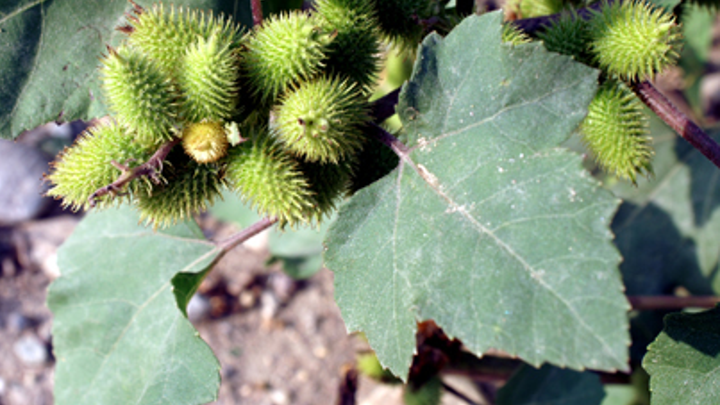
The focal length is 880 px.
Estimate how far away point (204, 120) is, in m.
0.198
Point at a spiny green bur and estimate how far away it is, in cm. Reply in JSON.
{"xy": [351, 29], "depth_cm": 20.5}
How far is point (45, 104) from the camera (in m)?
0.227
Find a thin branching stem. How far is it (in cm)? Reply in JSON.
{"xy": [136, 172], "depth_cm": 18.5}
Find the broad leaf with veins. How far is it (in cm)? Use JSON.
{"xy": [486, 213], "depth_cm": 17.6}
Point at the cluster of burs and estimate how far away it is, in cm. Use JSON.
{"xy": [245, 106], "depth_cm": 21.1}
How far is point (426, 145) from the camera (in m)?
0.194
